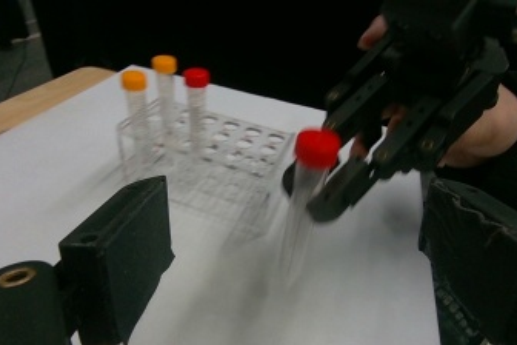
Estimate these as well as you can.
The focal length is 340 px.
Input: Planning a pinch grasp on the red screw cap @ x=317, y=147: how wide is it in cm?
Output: 2.1
